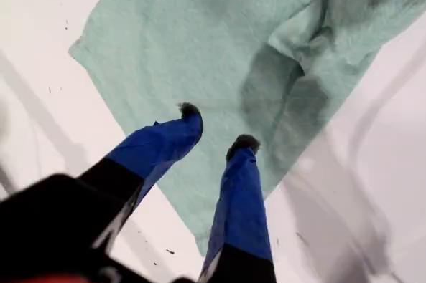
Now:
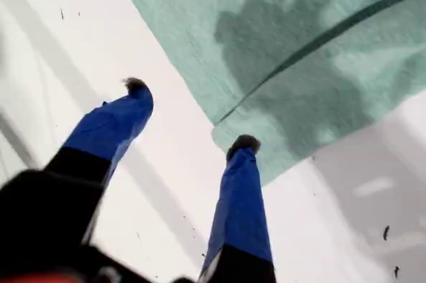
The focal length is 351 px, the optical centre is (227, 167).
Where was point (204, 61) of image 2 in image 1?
[146, 108]
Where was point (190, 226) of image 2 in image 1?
[142, 237]
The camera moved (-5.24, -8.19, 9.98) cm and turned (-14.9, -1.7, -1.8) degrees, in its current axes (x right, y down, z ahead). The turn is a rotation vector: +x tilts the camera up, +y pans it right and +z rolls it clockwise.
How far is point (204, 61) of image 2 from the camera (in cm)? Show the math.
Match in image 1: (146, 108)
Lens distortion: small
Corrected for the turn = (146, 108) rotated by (14.9, 1.7, 1.8) degrees = (154, 6)
Shift in y = 6 - 61 = -55 px
Pixels from centre = 6 - 167 = -161 px
Depth = (focal length * move down - pixels from centre * move ahead) / shift = (351 * (-8.19) - (-161) * 9.98) / (-55) = (-2874.69 - (-1606.78)) / (-55) = -1267.91 / (-55) = 23.1 cm
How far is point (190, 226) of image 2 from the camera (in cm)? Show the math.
Match in image 1: (142, 237)
Lens distortion: small
Corrected for the turn = (142, 237) rotated by (14.9, 1.7, 1.8) degrees = (154, 142)
Shift in y = 142 - 226 = -84 px
Pixels from centre = 142 - 167 = -25 px
Depth = (focal length * move down - pixels from centre * move ahead) / shift = (351 * (-8.19) - (-25) * 9.98) / (-84) = (-2874.69 - (-249.5)) / (-84) = -2625.19 / (-84) = 31.3 cm
